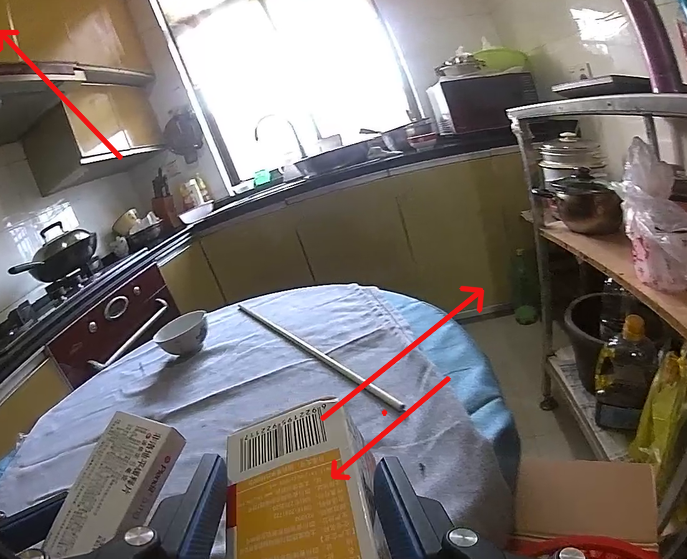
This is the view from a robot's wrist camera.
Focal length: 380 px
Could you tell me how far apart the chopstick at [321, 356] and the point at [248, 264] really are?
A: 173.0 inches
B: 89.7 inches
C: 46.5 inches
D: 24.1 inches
C
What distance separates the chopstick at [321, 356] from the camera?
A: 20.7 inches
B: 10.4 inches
A
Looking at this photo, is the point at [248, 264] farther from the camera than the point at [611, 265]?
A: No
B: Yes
B
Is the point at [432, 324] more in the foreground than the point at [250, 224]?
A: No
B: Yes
B
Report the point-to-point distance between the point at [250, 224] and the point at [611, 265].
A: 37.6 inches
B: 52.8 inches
B
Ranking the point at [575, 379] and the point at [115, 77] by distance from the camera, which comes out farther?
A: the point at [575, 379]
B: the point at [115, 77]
B
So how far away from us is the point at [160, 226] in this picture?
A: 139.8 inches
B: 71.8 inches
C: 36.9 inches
B
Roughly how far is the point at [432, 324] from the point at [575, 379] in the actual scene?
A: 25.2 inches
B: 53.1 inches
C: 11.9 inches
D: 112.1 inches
A
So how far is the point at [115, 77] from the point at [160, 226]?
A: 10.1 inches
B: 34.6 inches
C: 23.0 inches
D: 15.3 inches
B
